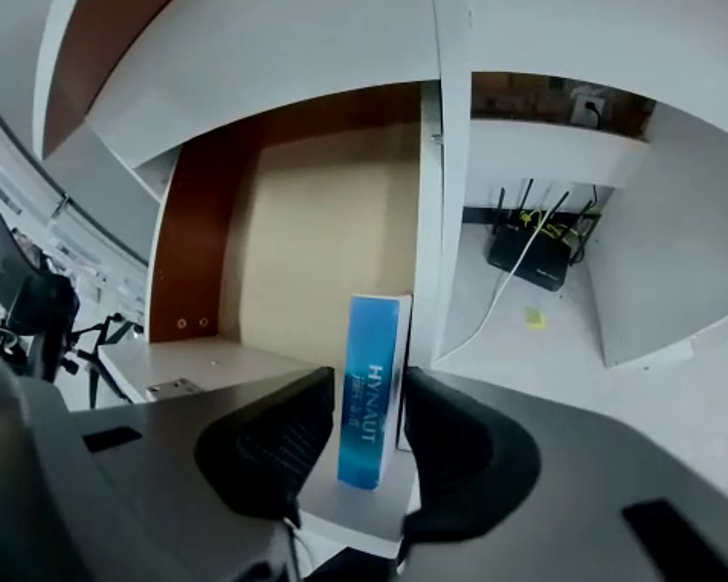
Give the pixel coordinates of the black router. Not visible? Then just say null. (539, 245)
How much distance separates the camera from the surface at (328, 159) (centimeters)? Approximately 28.5 centimeters.
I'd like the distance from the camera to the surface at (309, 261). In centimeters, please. It's 29.3 centimeters away.
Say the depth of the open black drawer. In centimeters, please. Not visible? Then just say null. null
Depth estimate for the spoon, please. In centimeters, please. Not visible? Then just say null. null
